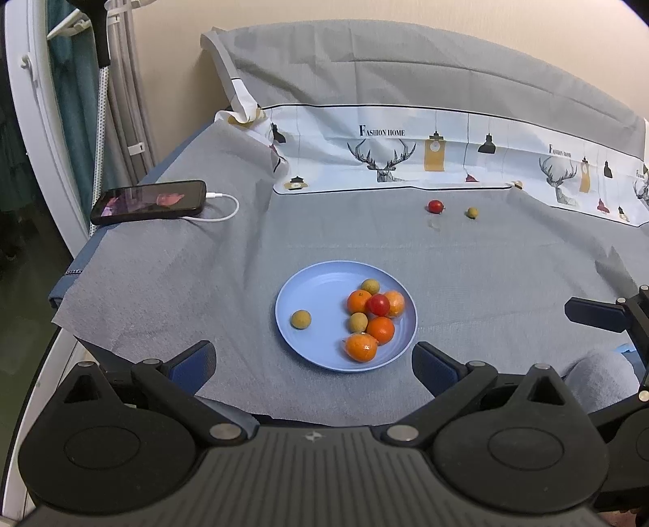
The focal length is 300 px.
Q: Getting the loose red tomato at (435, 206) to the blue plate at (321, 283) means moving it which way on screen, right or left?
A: left
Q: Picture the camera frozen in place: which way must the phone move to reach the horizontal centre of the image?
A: right
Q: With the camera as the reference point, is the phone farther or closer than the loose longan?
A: closer
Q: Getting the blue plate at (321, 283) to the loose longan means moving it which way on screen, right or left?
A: right
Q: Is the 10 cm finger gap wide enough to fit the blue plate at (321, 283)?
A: No.
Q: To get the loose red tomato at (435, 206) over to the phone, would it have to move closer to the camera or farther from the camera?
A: closer
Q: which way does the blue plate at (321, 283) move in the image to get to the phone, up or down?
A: up
